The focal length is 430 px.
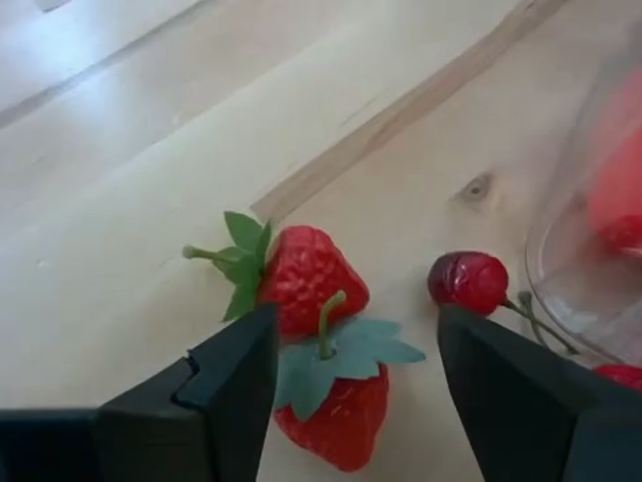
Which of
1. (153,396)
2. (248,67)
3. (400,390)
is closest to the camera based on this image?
(153,396)

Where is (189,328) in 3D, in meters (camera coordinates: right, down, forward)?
(-0.042, 0.028, 0.137)

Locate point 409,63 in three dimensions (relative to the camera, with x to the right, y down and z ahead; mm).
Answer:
(37, -74, 181)

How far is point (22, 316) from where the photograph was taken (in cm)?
13.7

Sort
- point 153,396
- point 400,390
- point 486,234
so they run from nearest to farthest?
point 153,396 → point 400,390 → point 486,234

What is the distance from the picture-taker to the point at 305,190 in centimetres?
15.7

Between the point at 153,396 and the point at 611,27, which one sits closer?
the point at 153,396

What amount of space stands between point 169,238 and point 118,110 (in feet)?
0.199

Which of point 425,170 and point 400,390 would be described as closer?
point 400,390

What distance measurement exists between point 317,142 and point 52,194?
0.098m

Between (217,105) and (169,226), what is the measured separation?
5.4 centimetres

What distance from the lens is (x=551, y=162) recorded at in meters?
0.163

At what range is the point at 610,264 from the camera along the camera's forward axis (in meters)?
0.148

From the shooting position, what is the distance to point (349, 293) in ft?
0.415

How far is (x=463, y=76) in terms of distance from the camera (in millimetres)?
178

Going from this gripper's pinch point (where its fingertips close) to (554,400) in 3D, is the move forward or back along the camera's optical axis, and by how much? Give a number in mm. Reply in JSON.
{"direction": "back", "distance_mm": 48}

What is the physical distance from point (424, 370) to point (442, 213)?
0.055 meters

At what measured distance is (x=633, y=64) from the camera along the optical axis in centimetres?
18.3

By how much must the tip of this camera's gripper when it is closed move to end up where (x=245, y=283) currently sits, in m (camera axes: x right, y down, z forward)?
(-0.032, -0.008, 0.018)

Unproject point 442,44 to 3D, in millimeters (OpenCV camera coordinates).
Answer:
(52, -84, 185)

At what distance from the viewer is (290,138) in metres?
0.165

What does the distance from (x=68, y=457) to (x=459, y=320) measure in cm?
7.7

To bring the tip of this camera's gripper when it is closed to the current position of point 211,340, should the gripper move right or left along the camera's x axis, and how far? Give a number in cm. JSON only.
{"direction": "left", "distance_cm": 3.1}

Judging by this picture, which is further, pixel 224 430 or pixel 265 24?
pixel 265 24

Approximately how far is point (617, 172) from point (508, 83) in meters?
0.064

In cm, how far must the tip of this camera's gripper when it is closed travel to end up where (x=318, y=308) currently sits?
1.5

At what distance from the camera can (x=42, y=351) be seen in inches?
5.25
